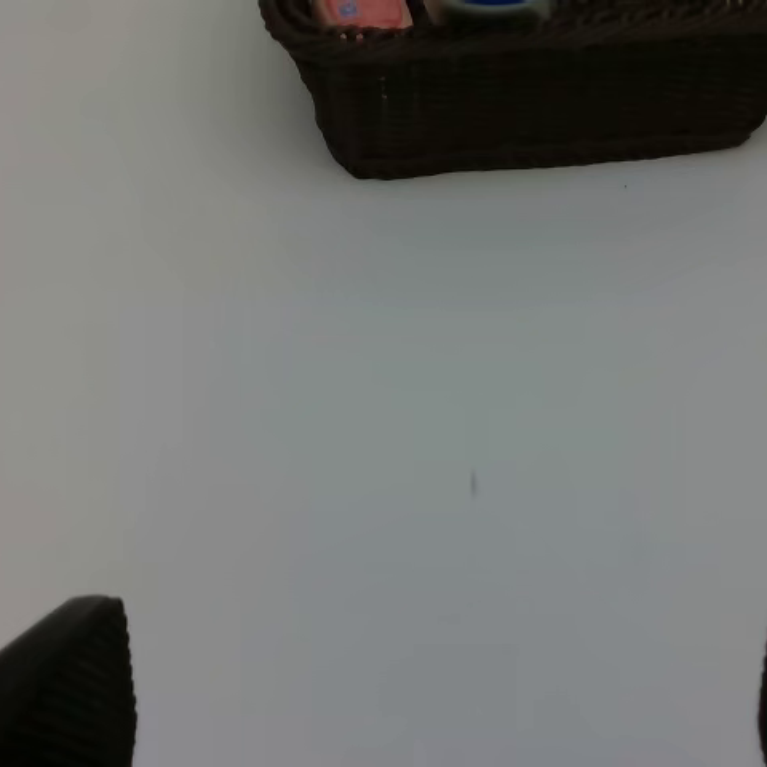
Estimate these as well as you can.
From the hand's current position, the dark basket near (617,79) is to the right.
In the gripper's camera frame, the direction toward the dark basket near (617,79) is up.
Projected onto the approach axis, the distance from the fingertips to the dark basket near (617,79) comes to 39.1 cm.
